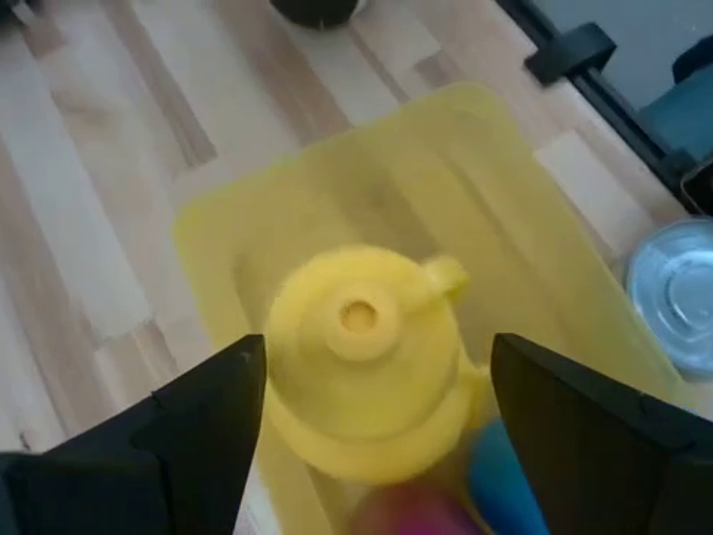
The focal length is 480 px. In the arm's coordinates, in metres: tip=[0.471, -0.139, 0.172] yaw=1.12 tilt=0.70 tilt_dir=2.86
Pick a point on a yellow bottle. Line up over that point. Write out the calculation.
Yellow bottle: pixel (363, 357)
Where the gripper would land: (387, 355)
Gap right in the picture: about -0.005 m
Gap up in the picture: about 0.000 m
Picture right, in the arm's axes = (cos(yaw), sin(yaw)) = (cos(1.12), sin(1.12)) = (0.436, 0.900)
Picture up, in the arm's axes = (-sin(yaw), cos(yaw)) = (-0.900, 0.436)
Move = gap right * picture right + gap up * picture up = -0.005 * (0.436, 0.900) + 0.000 * (-0.900, 0.436) = (-0.002, -0.005) m
Target = tip + move = (0.471, -0.139) + (-0.002, -0.005) = (0.469, -0.144) m
Distance to move = sqrt((-0.002)^2 + (-0.005)^2) = 0.005 m
Lined up to begin with (within 0.02 m)? 0.005 < 0.02, so yes
